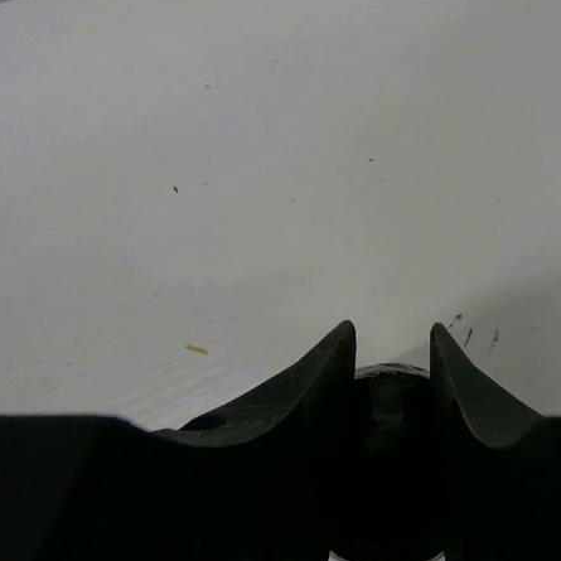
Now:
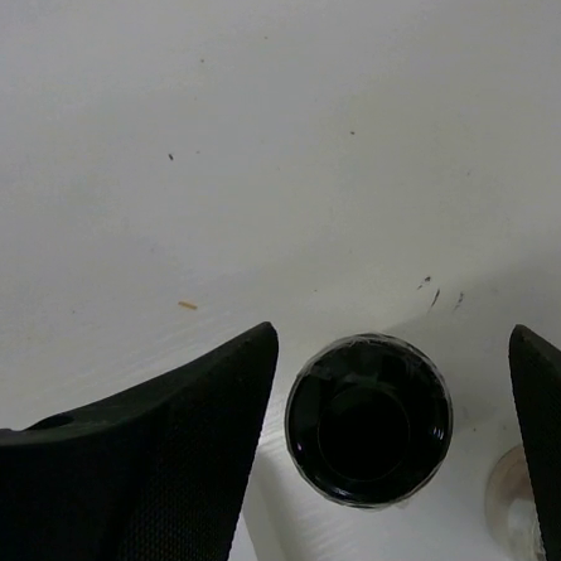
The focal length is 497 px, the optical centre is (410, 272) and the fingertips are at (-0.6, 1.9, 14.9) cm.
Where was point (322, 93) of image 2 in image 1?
[335, 117]
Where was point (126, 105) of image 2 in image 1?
[129, 135]
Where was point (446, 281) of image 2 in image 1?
[479, 318]
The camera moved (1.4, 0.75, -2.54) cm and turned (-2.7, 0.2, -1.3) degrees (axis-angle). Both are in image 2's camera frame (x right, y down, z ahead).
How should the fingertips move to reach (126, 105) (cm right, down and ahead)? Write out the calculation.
Same point in image 1: (129, 135)
Lens distortion: small
Without the rotation = (129, 135) rotated by (2.7, -0.2, 1.3) degrees = (126, 103)
Shift in y = 103 − 105 = -2 px, too small to triangulate
Depth ≈ 30.1 cm
Right of the camera ≈ -17.5 cm
Down from the camera ≈ -10.3 cm
From the fingertips = (right, down, depth) − fingertips = (-17.5, -10.3, 30.1) − (-0.6, 1.9, 14.9) = (-16.9, -12.2, 15.2) cm
If I closed now, would that point be between the fingertips? no
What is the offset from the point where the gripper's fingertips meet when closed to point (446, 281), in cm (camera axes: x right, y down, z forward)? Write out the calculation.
Same point in image 1: (479, 318)
Lens distortion: small
Without the rotation = (479, 318) rotated by (2.7, -0.2, 1.3) degrees = (476, 296)
Shift in x = 476 − 446 = 30 px
Pixels from centre = 476 − 410 = 66 px
Depth = (focal length × move right − pixels from centre × move ahead) ÷ shift = (497 × 1.4 − 66 × (-2.54)) ÷ 30 = (695.8 − (-167.64)) ÷ 30 = 863.44 ÷ 30 = 28.8 cm
Right of the camera = (x − centre x) × depth ÷ focal length = (446 − 410) × 28.8 ÷ 497 = 2.1 cm
Down from the camera = (y − centre y) × depth ÷ focal length = (281 − 272) × 28.8 ÷ 497 = 0.5 cm
From the fingertips = (right, down, depth) − fingertips = (2.1, 0.5, 28.8) − (-0.6, 1.9, 14.9) = (2.7, -1.4, 13.9) cm
If I closed now, would that point be between the fingertips? no
